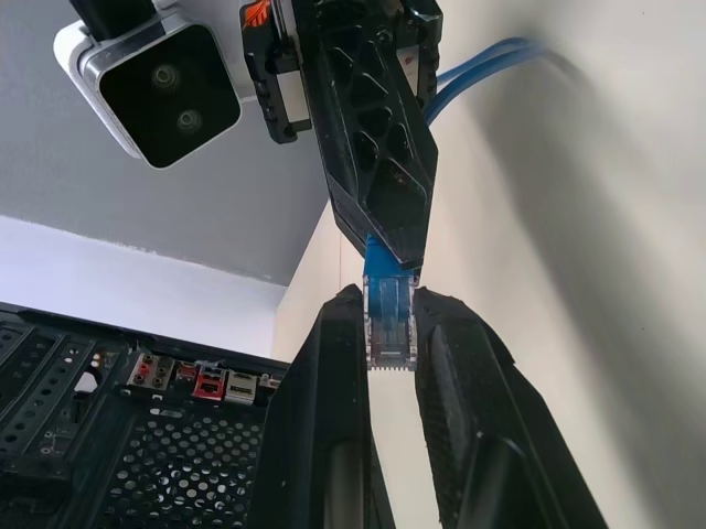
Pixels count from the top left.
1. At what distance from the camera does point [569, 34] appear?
20.2 centimetres
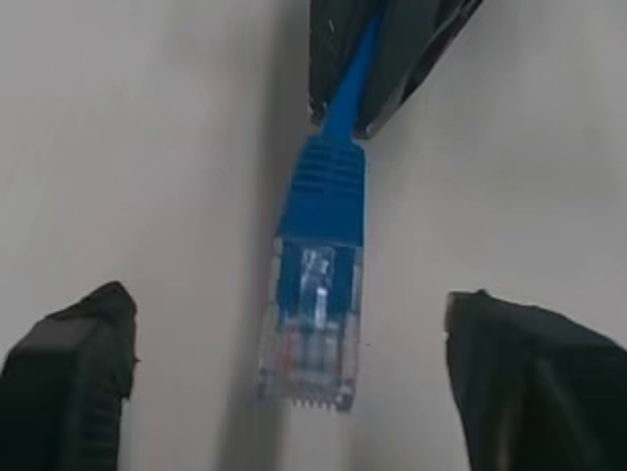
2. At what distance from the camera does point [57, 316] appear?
9.7 centimetres
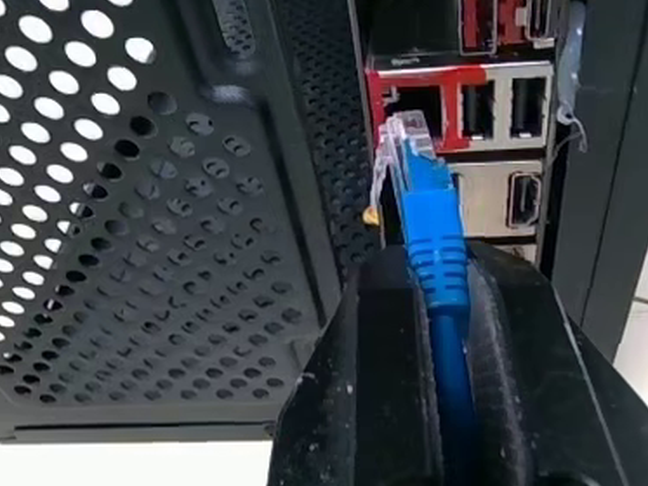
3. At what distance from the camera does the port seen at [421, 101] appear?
11.9 centimetres
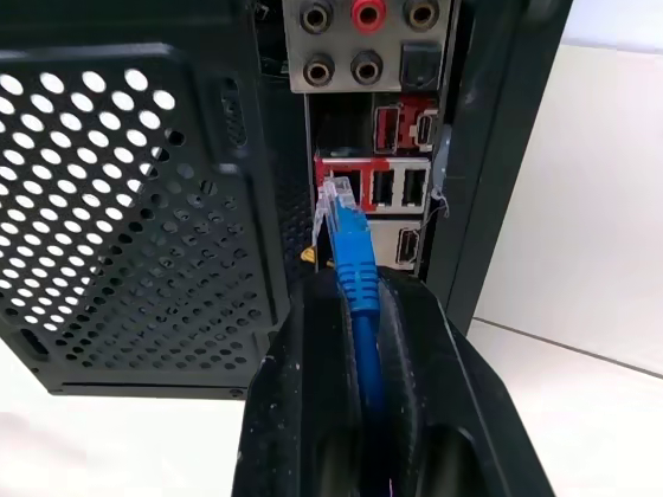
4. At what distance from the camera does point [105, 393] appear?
20.7 centimetres
